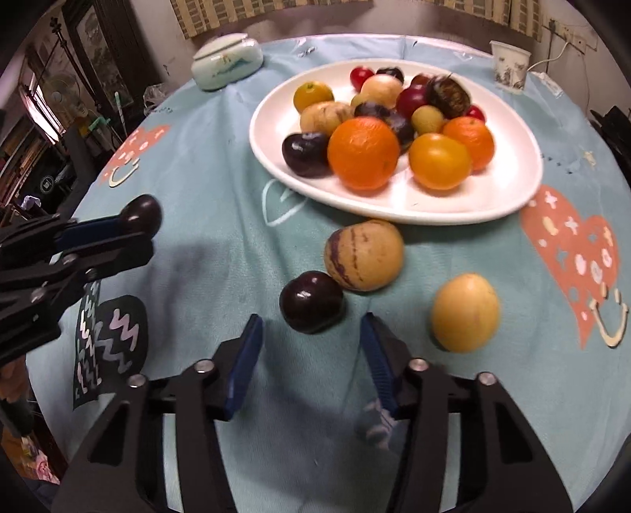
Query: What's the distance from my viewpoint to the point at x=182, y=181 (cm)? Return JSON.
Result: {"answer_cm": 20.9}
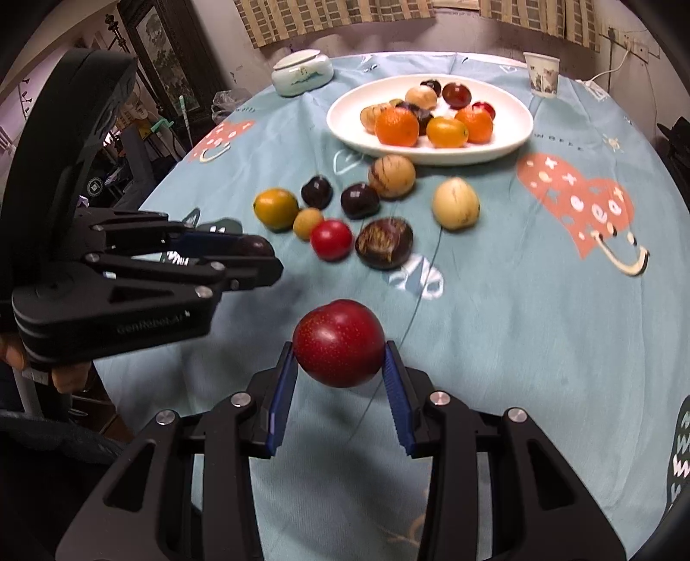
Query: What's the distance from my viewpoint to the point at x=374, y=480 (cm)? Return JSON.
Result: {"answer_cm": 11.8}
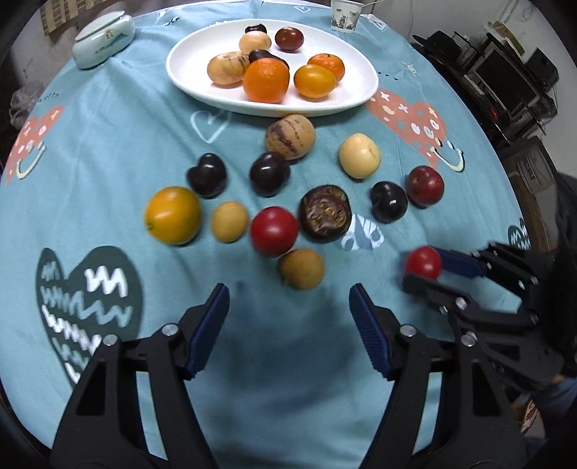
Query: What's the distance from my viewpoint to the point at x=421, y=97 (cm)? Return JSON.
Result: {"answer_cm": 26.8}
